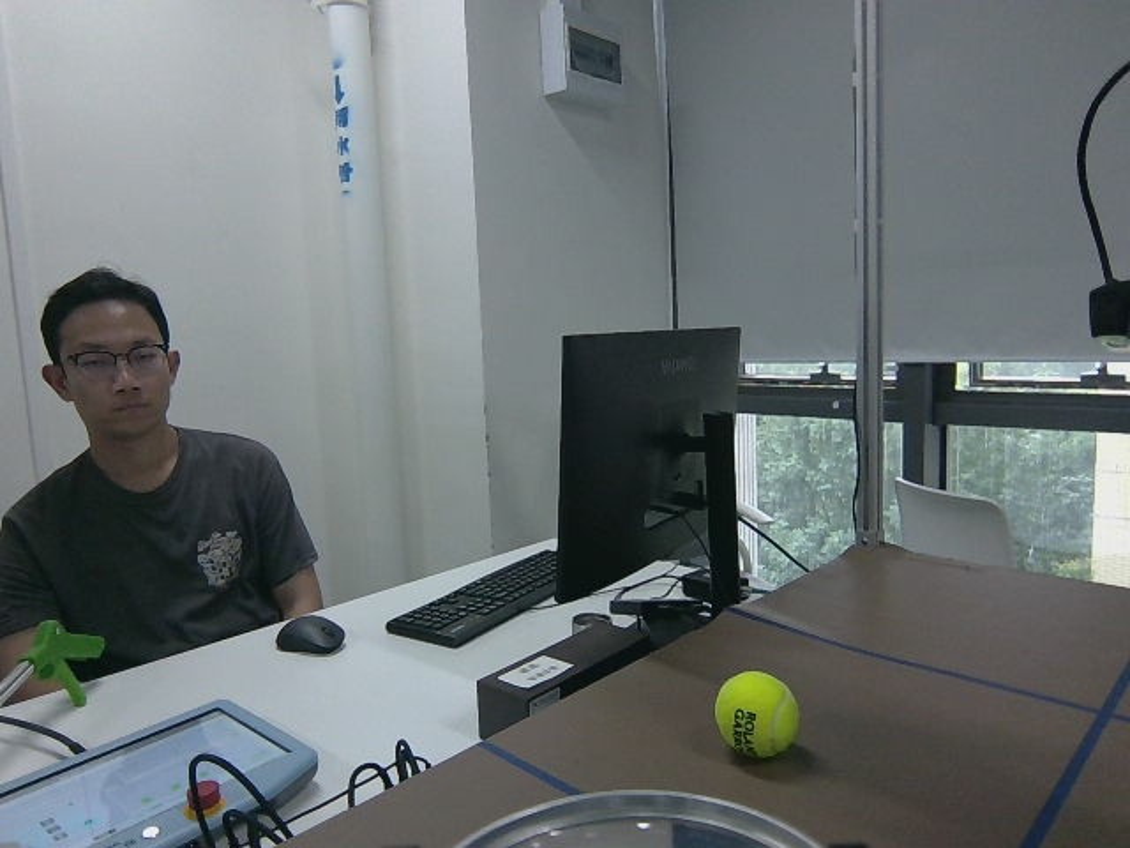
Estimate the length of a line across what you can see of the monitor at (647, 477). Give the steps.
Real size ~ 31.9 cm
Edge pixels: (647, 331), (647, 564)
Size in the image = 564 - 331 = 233 px
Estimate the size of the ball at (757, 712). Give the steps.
Real size ~ 6.6 cm
Edge pixels: (757, 672), (757, 757)
Size in the image = 757 - 672 = 85 px
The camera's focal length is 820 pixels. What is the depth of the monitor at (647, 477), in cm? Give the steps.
Distance = focal length * real size / size in the image = 820 * 31.9 / 233 = 112.3 cm
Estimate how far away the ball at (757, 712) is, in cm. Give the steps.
Distance = focal length * real size / size in the image = 820 * 6.6 / 85 = 63.7 cm
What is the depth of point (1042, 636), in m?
0.902
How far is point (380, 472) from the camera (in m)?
2.472
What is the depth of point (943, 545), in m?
1.921
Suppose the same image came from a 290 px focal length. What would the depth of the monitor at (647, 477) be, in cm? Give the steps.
Distance = focal length * real size / size in the image = 290 * 31.9 / 233 = 39.7 cm
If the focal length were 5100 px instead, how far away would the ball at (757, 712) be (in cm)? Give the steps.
Distance = focal length * real size / size in the image = 5100 * 6.6 / 85 = 396.0 cm
